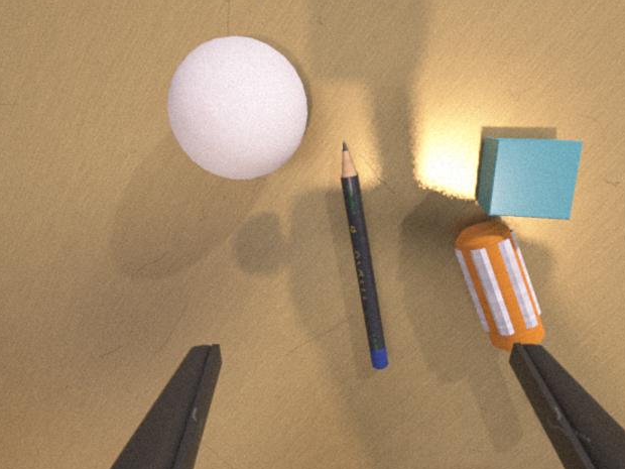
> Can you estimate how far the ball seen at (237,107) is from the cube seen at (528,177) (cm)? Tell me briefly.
They're about 9.7 centimeters apart.
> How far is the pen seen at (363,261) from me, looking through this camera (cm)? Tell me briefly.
It's roughly 17.6 centimeters from the lens.
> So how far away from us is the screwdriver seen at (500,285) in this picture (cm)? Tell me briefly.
I'd say 15.3 centimeters.
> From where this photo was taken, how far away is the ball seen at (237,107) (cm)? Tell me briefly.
Depth: 13.1 centimeters.
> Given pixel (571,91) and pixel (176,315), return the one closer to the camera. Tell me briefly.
It's pixel (571,91).
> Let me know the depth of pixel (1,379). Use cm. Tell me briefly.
Roughly 25.0 centimeters.
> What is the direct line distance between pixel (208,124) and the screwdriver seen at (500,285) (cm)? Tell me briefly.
Approximately 11.6 centimeters.
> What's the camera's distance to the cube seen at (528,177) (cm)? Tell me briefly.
Estimated at 13.8 centimeters.
